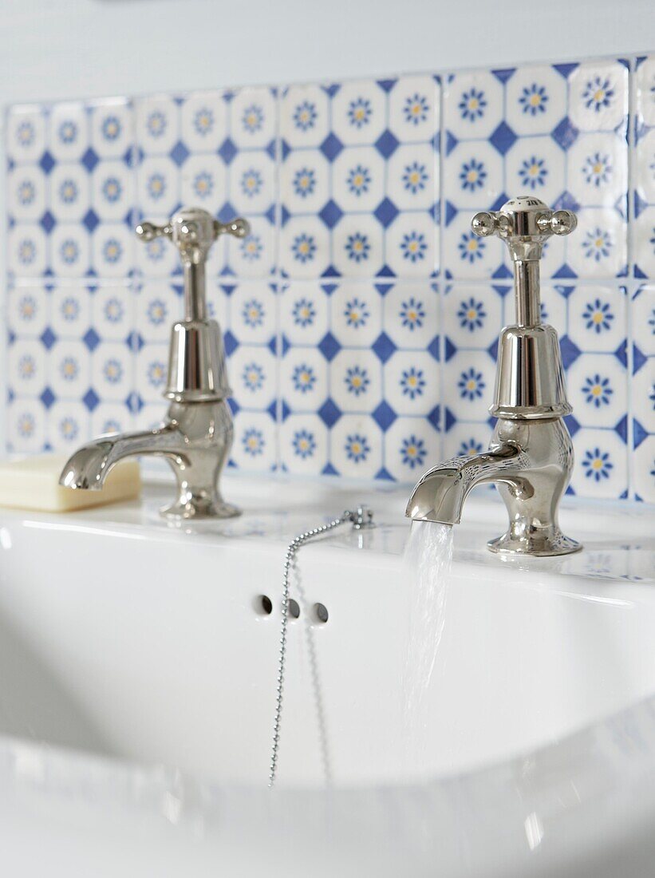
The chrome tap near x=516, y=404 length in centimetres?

About 15.6 centimeters.

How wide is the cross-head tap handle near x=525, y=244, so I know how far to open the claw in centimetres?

About 5.7 centimeters.

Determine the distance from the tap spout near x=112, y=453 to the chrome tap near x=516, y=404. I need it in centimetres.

About 18.8 centimeters.

